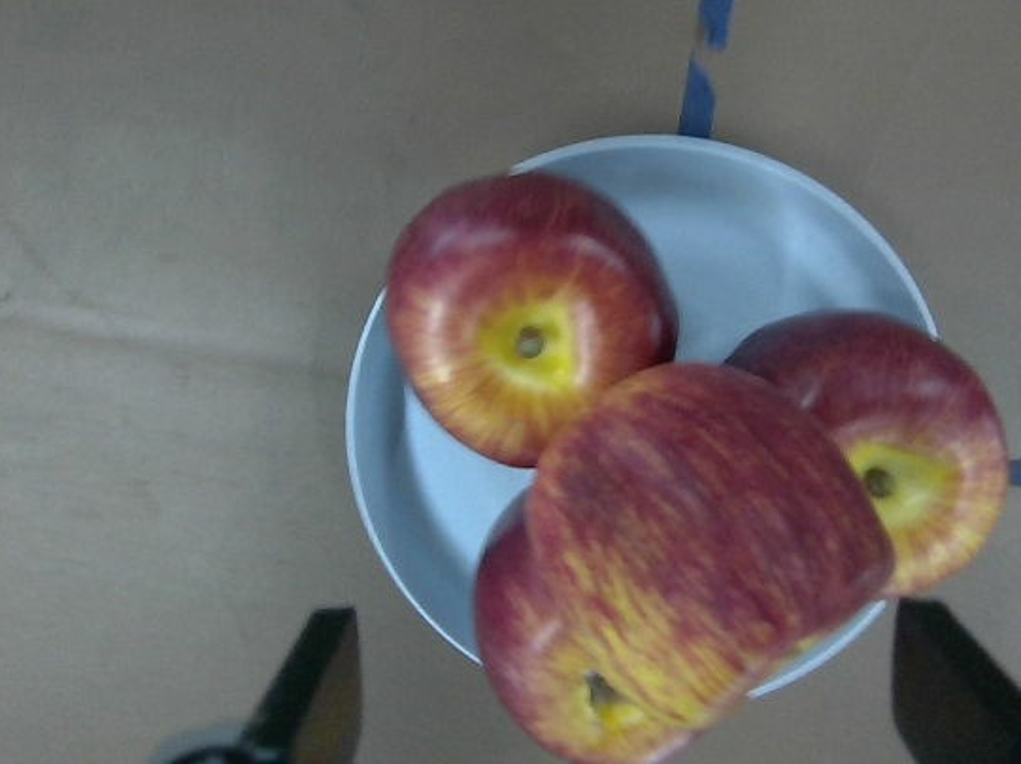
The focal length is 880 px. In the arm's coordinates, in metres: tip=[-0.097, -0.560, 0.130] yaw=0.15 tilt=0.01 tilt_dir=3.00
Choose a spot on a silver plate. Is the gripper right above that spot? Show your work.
Silver plate: pixel (780, 217)
Where the gripper would land: (618, 602)
Offset right in the image ≈ 0.055 m
Offset up in the image ≈ 0.075 m
Image right, in the arm's axes = (cos(yaw), sin(yaw)) = (cos(0.15), sin(0.15)) = (0.989, 0.149)
Image up, in the arm's axes = (-sin(yaw), cos(yaw)) = (-0.149, 0.989)
Move = offset right · image right + offset up · image up = 0.055 · (0.989, 0.149) + 0.075 · (-0.149, 0.989) = (0.043, 0.082) m
Goal = tip + move = (-0.097, -0.560) + (0.043, 0.082) = (-0.054, -0.478) m
Length of the move = √(0.043² + 0.082²) = 0.093 m
Lined up (within 0.02 m)? 0.093 ≥ 0.02, so no
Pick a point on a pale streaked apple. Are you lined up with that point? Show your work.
Pale streaked apple: pixel (702, 519)
Where the gripper would land: (618, 602)
Offset right in the image ≈ 0.016 m
Offset up in the image ≈ 0.019 m
Image right, in the arm's axes = (cos(yaw), sin(yaw)) = (cos(0.15), sin(0.15)) = (0.989, 0.149)
Image up, in the arm's axes = (-sin(yaw), cos(yaw)) = (-0.149, 0.989)
Move = offset right · image right + offset up · image up = 0.016 · (0.989, 0.149) + 0.019 · (-0.149, 0.989) = (0.013, 0.021) m
Goal = tip + move = (-0.097, -0.560) + (0.013, 0.021) = (-0.084, -0.539) m
Length of the move = √(0.013² + 0.021²) = 0.025 m
Lined up (within 0.02 m)? 0.025 ≥ 0.02, so no
